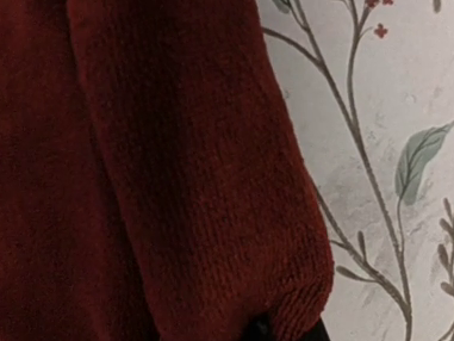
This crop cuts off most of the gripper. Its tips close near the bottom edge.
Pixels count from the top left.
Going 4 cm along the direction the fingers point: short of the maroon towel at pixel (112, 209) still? no
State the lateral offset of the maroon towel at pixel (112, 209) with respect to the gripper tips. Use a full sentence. The side offset from the fingertips to the maroon towel at pixel (112, 209) works out to 4.5 cm left.
